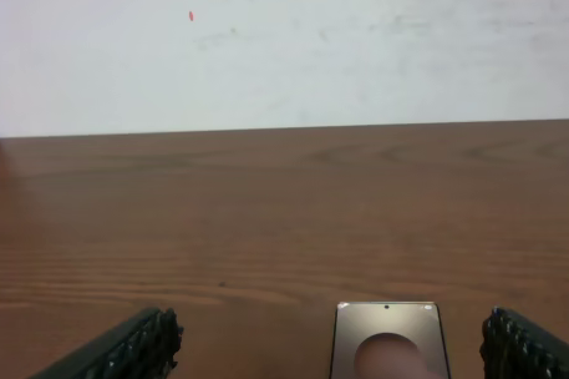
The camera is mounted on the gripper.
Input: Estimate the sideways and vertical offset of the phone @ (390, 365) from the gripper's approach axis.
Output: Right by 3.9 centimetres, down by 14.5 centimetres
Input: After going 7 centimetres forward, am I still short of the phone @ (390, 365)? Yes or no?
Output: Yes
